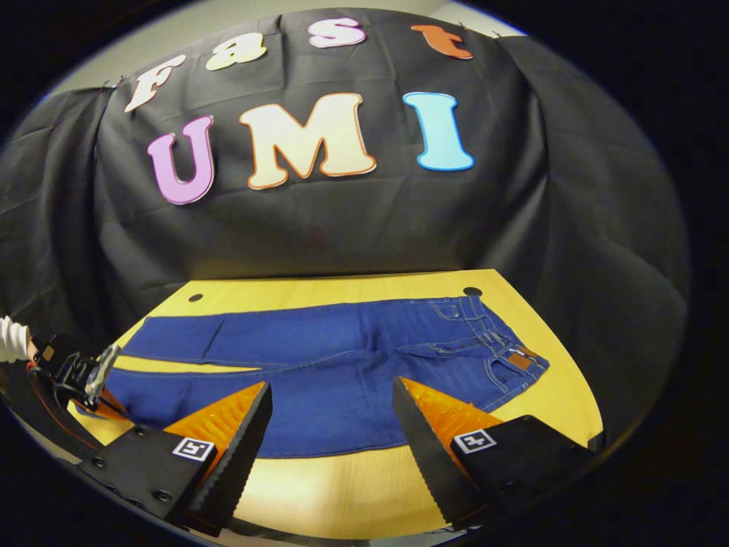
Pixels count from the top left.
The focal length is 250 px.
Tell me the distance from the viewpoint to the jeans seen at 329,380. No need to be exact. about 14in
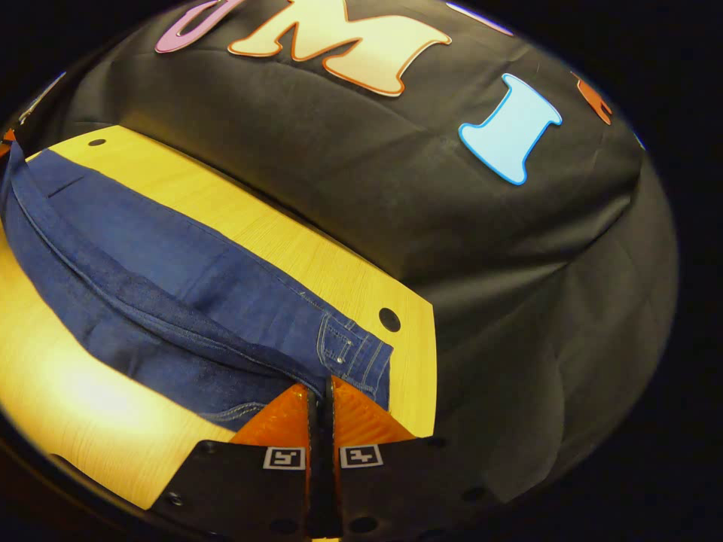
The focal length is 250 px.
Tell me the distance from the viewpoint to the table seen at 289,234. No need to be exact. about 17in
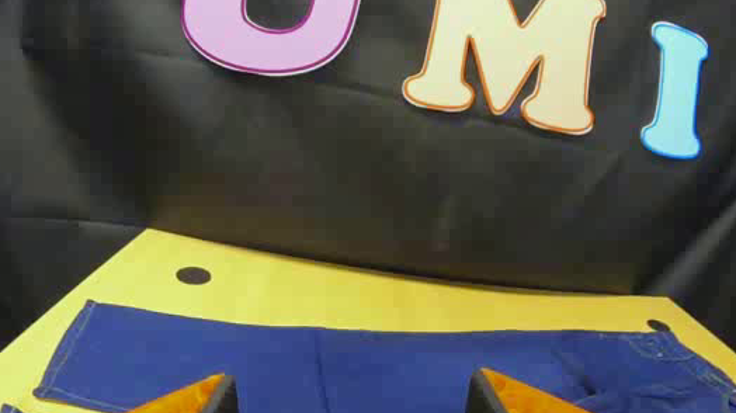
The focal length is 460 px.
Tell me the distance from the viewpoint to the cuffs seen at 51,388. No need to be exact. about 12in
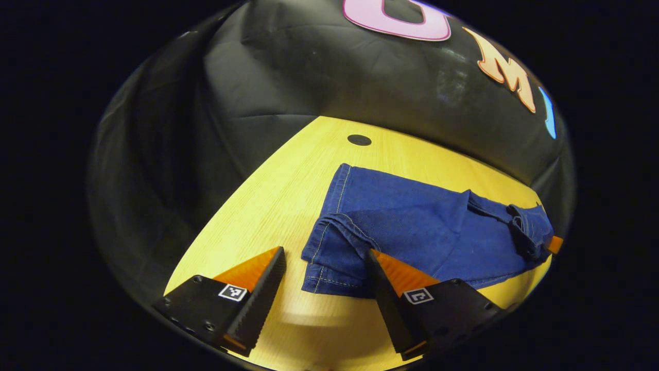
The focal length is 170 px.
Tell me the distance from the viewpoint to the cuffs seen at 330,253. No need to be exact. about 6in
